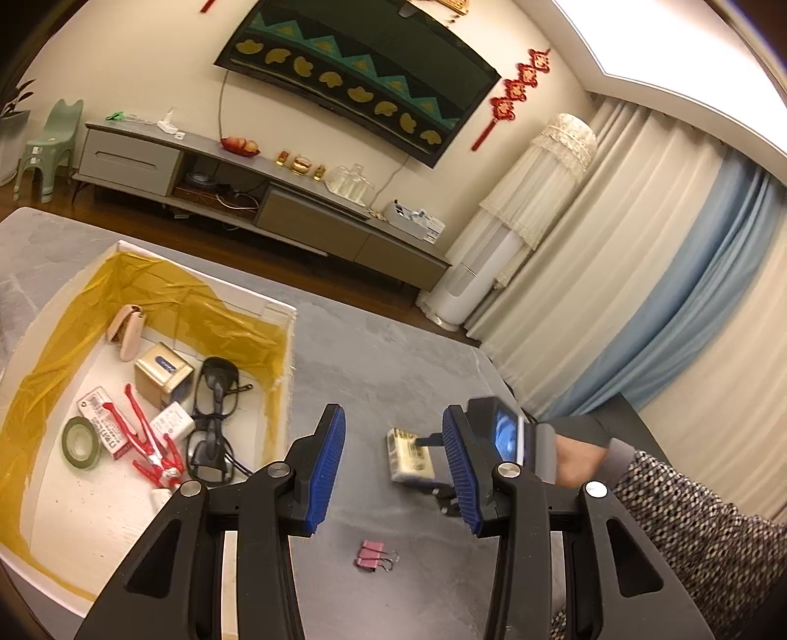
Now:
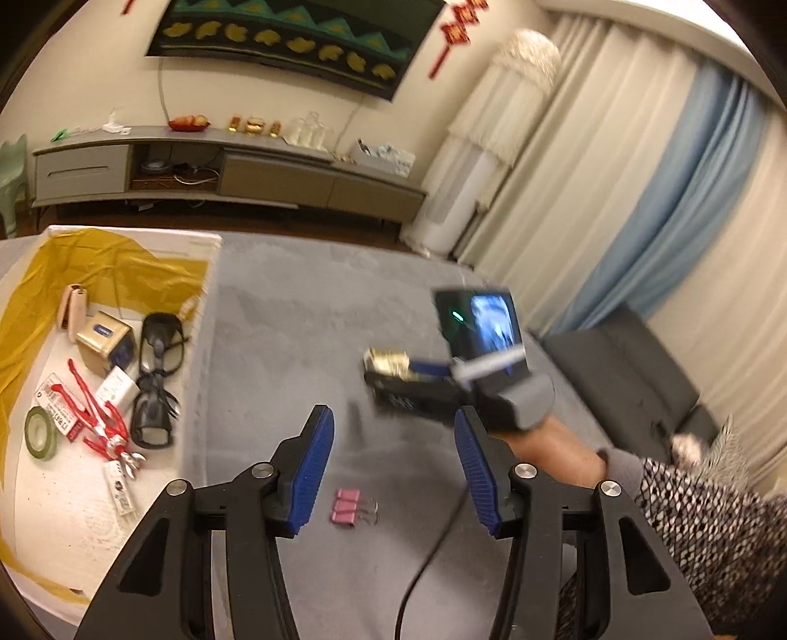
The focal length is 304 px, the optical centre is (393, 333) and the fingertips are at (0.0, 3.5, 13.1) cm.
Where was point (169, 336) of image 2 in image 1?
[228, 384]
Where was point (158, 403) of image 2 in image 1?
[215, 445]
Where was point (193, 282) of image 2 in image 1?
[258, 340]
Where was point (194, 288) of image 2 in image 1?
[259, 346]
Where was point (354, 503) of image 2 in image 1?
[378, 553]
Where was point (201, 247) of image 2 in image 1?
[276, 314]
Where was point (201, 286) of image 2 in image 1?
[271, 349]
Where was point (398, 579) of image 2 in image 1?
[408, 616]
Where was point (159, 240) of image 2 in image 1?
[235, 296]
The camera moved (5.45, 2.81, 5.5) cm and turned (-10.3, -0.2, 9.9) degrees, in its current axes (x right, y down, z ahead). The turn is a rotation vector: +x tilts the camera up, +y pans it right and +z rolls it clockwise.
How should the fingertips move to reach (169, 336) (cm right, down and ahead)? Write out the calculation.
In image 1: (228, 384)
Lens distortion: too large to triangulate
Depth ≈ 24.1 cm
Right of the camera ≈ -22.2 cm
Down from the camera ≈ 0.3 cm
Offset = (right, down, depth) - fingertips = (-22.2, 0.3, 24.1) - (0.0, 3.5, 13.1) = (-22.2, -3.2, 11.0) cm
Is that point where the fingertips would close? no
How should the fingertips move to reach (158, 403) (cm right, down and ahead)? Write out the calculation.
In image 1: (215, 445)
Lens distortion: too large to triangulate
Depth ≈ 19.9 cm
Right of the camera ≈ -20.4 cm
Down from the camera ≈ 6.0 cm
Offset = (right, down, depth) - fingertips = (-20.4, 6.0, 19.9) - (0.0, 3.5, 13.1) = (-20.4, 2.5, 6.8) cm
Is that point where the fingertips would close? no
